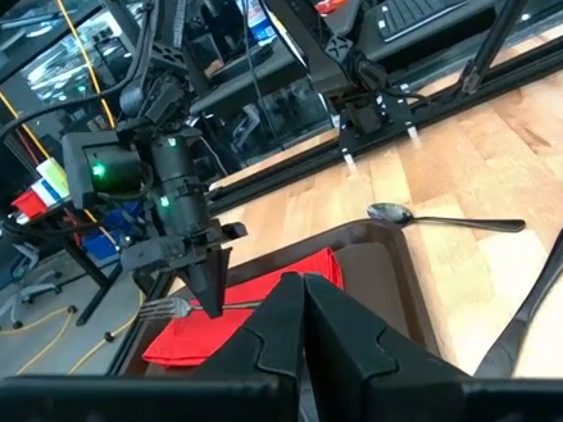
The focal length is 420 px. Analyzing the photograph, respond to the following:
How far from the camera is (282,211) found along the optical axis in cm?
68.5

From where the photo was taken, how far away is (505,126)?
0.56 meters

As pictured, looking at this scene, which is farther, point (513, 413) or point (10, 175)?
point (10, 175)

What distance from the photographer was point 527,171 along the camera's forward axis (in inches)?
18.25

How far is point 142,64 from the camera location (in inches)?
16.79

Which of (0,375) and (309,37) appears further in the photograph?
(0,375)

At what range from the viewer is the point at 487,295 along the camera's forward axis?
1.161 ft

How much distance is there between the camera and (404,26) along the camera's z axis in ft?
3.08

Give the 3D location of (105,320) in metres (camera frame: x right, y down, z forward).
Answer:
(-1.170, 0.725, 2.688)

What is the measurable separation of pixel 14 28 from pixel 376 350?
14.720ft

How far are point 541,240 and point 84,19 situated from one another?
3.94m

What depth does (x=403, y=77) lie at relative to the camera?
94.4cm

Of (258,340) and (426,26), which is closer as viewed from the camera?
(258,340)

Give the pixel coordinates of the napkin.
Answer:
[235, 317]

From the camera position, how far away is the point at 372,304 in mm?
406

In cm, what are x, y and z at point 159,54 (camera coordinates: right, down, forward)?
(-12.7, -16.2, 42.9)

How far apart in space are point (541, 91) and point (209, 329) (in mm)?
550

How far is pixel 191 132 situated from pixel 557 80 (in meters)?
0.51
